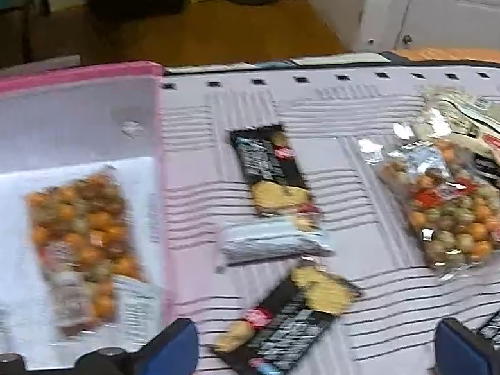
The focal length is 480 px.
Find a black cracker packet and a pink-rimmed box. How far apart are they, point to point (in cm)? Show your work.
Black cracker packet: pixel (278, 332), depth ≈ 33.7 cm
Pink-rimmed box: pixel (8, 137), depth ≈ 38.7 cm
Offset across the image ≈ 31.0 cm
Depth offset = 38.7 − 33.7 = 5.0 cm
Straight-line distance = √(offset across the image² + depth offset²) = √(31.0² + 5.0²) = 31.4 cm
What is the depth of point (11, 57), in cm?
117.4
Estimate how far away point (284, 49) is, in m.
1.467
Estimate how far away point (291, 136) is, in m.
0.501
